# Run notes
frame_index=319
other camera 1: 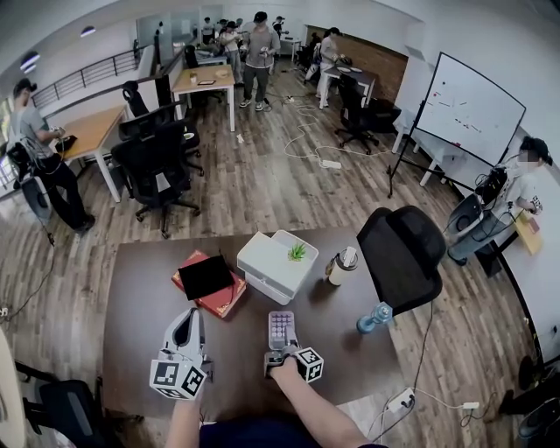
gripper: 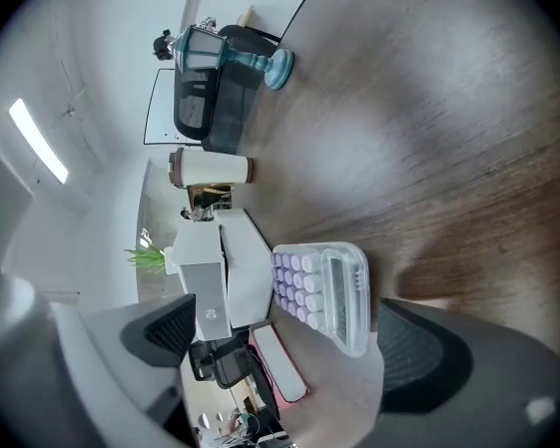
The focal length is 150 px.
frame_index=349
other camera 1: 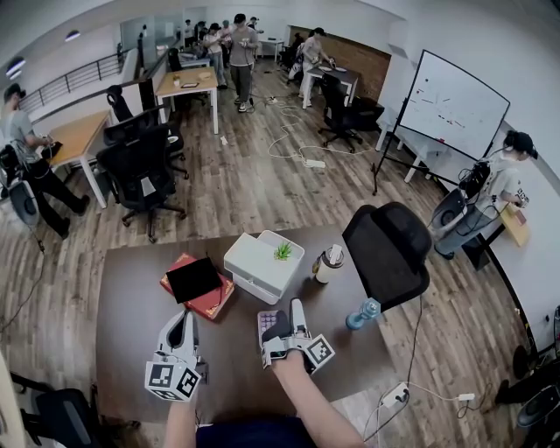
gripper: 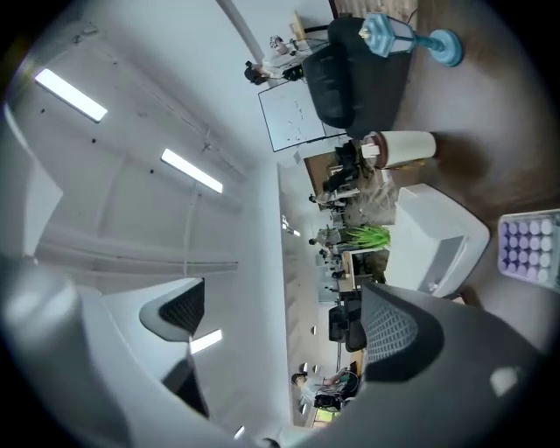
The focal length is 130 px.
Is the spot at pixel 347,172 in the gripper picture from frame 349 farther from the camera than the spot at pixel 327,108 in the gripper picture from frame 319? Yes
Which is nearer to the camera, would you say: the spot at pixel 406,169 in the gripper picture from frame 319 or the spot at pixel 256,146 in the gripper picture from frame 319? spot at pixel 406,169 in the gripper picture from frame 319
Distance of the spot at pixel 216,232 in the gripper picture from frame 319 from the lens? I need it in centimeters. 27.7
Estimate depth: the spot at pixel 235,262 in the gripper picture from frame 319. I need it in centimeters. 22.7
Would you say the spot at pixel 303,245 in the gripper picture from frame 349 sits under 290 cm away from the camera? No
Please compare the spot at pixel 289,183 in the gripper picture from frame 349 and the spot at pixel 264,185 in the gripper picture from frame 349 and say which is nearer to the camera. spot at pixel 264,185 in the gripper picture from frame 349
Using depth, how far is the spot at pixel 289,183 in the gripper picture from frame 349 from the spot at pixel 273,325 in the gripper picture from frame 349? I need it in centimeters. 446.4
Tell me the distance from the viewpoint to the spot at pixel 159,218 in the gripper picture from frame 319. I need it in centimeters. 411.2
